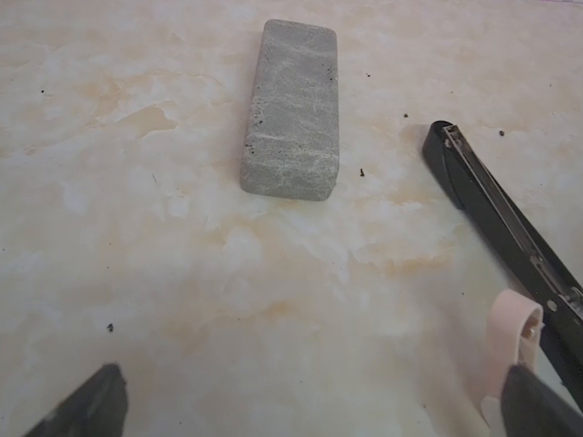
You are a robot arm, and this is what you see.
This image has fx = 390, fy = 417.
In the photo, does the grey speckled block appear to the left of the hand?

yes

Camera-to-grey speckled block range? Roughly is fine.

about 28 centimeters

